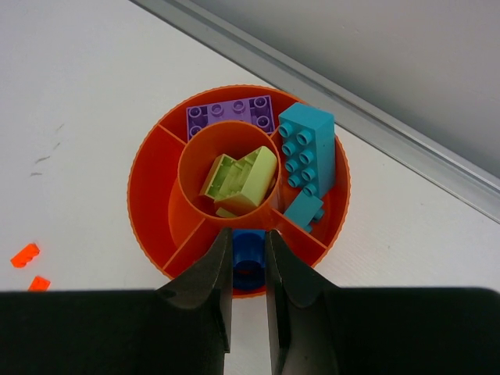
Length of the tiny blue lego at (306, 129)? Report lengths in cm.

6.5 cm.

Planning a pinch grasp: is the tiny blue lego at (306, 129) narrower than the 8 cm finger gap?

Yes.

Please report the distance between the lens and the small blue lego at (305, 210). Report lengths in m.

0.228 m.

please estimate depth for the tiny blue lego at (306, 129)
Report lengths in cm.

19.1 cm.

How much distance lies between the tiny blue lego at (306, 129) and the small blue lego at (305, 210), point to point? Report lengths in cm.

6.4 cm.

